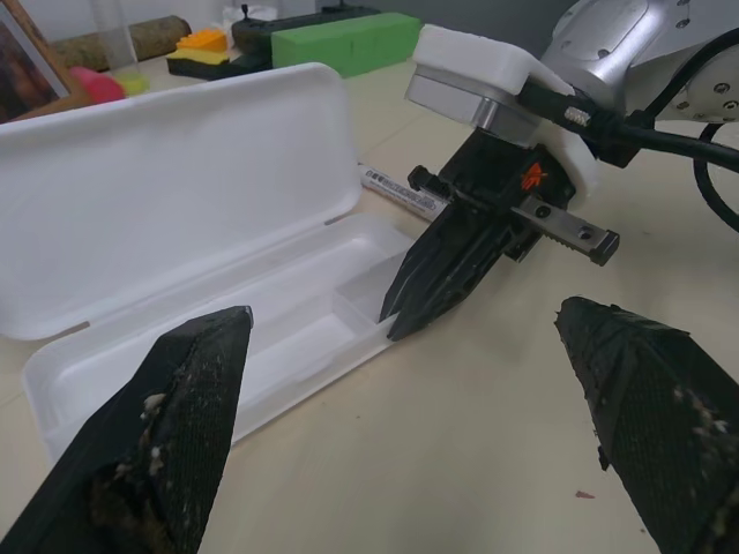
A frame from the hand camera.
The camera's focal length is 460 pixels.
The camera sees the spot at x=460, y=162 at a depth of 20.5 cm.
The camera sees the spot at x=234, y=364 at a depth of 9.2 cm.
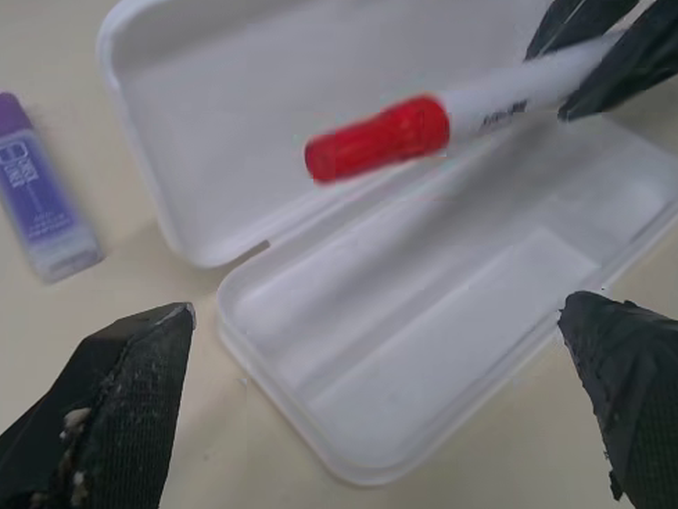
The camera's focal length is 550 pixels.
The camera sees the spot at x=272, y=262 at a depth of 20.4 cm.
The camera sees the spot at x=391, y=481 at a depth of 16.3 cm.
